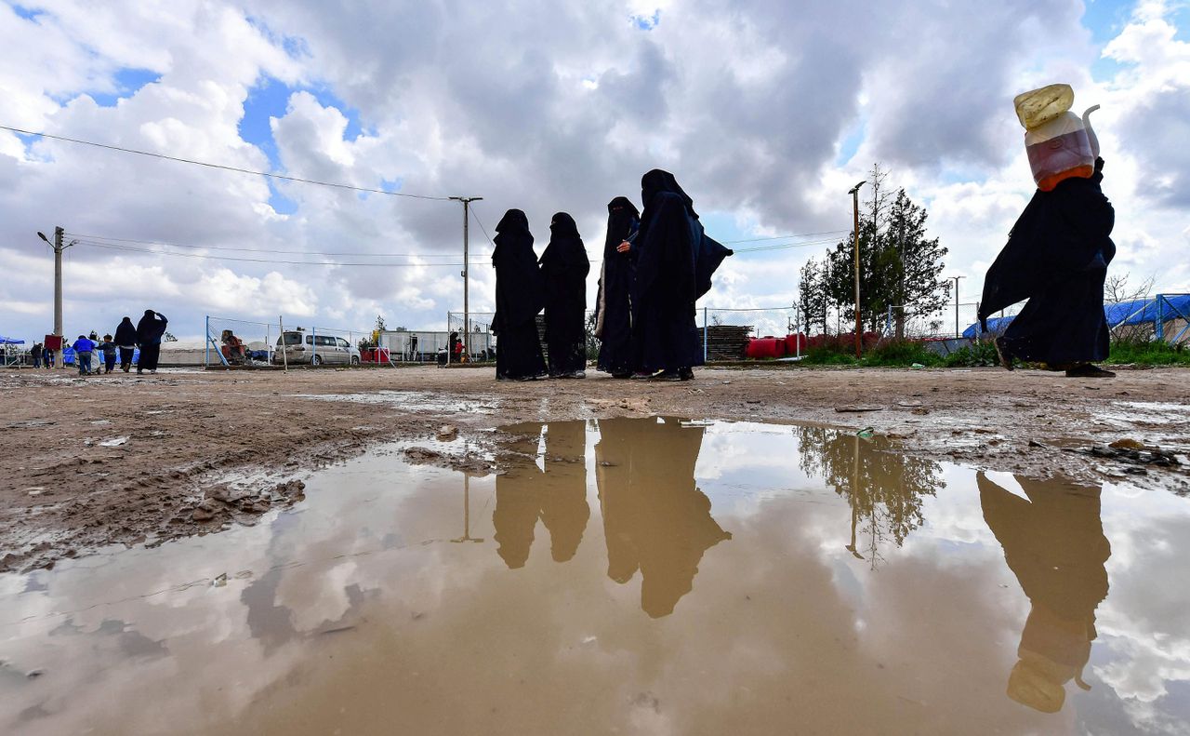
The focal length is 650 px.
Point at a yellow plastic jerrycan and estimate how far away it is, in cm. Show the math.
Location: (1056, 136)
Opposite edges: (1041, 87), (1070, 178)
Apparent size = √((1070 − 1041)² + (178 − 87)²) = 96 px
Real size ≈ 60.8 cm
Distance = focal length × real size / apparent size = 650 × 60.8 / 96 = 411.7 cm
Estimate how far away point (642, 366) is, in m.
5.809
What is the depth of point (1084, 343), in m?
4.476
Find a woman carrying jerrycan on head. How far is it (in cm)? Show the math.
Location: (1056, 245)
Opposite edges: (1051, 368), (1063, 85)
Apparent size = √((1063 − 1051)² + (368 − 85)²) = 283 px
Real size ≈ 190.9 cm
Distance = focal length × real size / apparent size = 650 × 190.9 / 283 = 438.5 cm
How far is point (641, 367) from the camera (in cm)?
582.0
